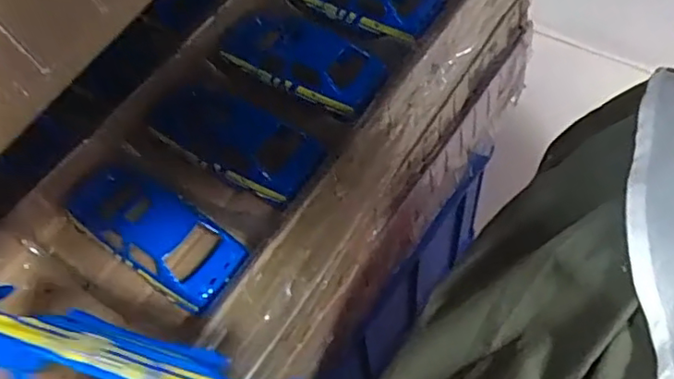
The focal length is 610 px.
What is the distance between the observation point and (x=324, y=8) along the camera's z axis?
469mm

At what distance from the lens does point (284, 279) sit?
0.365m

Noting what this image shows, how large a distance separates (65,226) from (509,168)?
1.005 meters

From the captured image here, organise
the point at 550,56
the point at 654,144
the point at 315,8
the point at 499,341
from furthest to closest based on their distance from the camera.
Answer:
1. the point at 550,56
2. the point at 315,8
3. the point at 499,341
4. the point at 654,144

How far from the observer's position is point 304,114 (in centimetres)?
41.1

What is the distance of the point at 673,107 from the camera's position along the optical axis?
30.3 cm

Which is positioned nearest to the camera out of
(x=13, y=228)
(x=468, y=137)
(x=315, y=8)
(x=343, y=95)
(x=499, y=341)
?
(x=499, y=341)

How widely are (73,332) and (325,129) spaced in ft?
0.785

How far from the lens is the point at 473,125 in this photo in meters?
0.638

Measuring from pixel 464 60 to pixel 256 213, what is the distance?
0.205 metres

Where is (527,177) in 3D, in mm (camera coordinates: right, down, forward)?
(397, -26, 1260)

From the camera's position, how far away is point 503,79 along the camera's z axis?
2.212ft

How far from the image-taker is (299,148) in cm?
38.6

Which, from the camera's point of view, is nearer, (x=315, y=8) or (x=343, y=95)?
(x=343, y=95)

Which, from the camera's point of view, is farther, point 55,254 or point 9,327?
point 55,254

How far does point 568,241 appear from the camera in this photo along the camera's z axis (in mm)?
290

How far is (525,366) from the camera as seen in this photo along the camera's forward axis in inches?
11.96

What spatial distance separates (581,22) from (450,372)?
1038 mm

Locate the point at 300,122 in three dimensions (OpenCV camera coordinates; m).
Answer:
(-0.024, -0.044, 0.400)

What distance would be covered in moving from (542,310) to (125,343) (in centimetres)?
21.0

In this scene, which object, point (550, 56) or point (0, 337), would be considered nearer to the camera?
point (0, 337)

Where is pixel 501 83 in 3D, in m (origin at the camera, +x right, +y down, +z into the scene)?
(0.183, -0.118, 0.674)

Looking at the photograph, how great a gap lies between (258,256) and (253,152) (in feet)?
0.270
